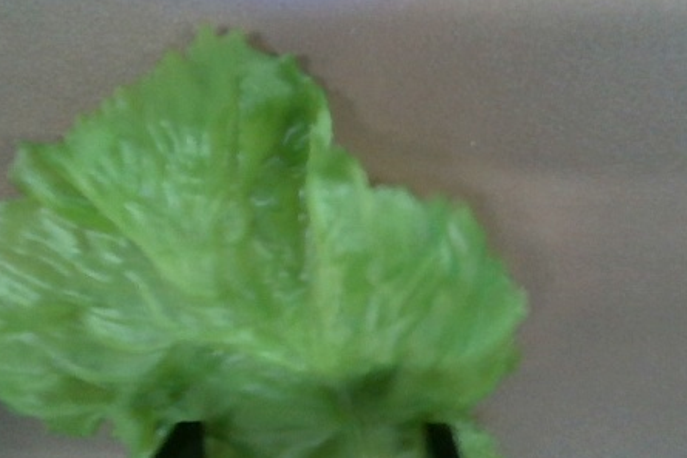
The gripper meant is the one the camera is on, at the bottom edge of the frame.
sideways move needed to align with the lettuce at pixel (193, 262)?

left 23 millimeters

